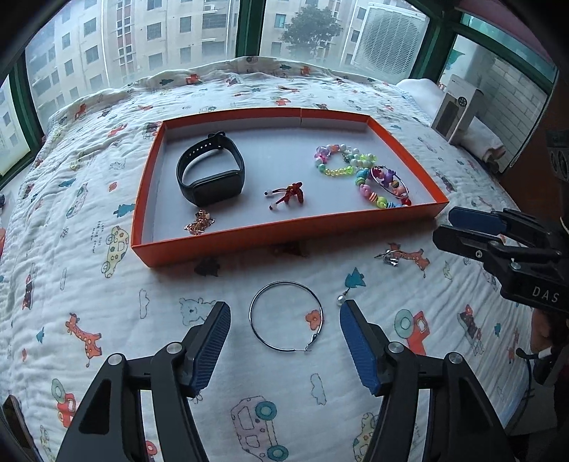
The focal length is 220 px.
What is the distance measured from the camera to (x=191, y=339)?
8.2 cm

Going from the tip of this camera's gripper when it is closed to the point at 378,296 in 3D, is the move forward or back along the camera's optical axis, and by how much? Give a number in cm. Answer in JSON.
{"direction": "forward", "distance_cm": 2.6}

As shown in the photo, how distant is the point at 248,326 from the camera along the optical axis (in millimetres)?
134

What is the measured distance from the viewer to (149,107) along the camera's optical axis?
0.28 m

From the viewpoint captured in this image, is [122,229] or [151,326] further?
[122,229]

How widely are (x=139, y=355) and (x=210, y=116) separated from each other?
26.7 centimetres

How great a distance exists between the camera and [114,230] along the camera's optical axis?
0.16 meters

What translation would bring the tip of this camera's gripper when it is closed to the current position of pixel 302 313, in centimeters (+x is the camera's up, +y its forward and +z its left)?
(-1.0, 1.3, -1.2)

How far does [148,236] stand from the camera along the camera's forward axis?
149 mm

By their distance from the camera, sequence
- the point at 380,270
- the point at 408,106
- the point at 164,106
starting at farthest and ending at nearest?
the point at 408,106
the point at 164,106
the point at 380,270

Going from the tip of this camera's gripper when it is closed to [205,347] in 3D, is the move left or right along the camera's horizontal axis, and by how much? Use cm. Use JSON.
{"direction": "left", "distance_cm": 3.2}

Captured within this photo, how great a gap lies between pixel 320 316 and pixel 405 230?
12.9 centimetres

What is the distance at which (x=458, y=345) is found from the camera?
0.442 feet

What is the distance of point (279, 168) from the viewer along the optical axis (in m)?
0.22

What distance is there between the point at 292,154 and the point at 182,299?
19.2 cm

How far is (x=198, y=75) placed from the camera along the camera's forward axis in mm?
348

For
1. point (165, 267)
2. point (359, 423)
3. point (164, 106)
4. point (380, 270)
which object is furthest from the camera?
point (164, 106)

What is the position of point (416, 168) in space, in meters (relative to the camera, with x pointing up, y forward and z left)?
(0.100, 0.229, -0.167)

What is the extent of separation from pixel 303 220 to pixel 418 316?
0.402ft

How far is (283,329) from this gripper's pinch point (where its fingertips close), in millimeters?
20

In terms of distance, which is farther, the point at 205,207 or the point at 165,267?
the point at 205,207

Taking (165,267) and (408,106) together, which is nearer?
(165,267)

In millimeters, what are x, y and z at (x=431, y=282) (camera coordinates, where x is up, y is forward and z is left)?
(-33, 169, -136)

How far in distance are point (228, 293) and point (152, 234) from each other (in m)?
0.09

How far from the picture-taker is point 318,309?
0.15 metres

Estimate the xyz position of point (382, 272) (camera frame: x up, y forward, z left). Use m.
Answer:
(-0.021, 0.169, -0.081)

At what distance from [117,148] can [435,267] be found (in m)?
0.42
